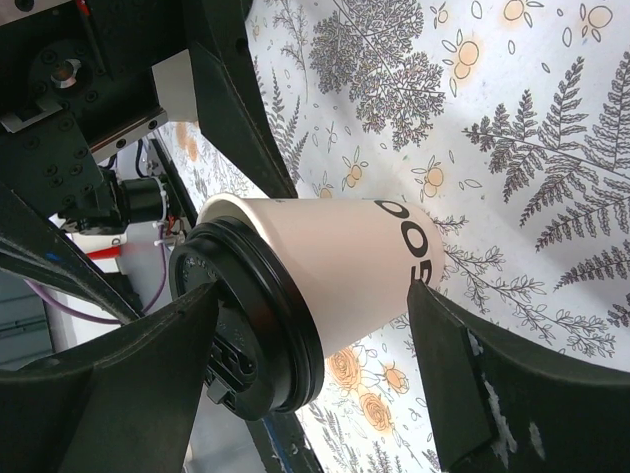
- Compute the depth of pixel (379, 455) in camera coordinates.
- approximately 27.9 cm
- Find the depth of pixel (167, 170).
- approximately 56.0 cm
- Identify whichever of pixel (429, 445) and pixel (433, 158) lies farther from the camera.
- pixel (429, 445)
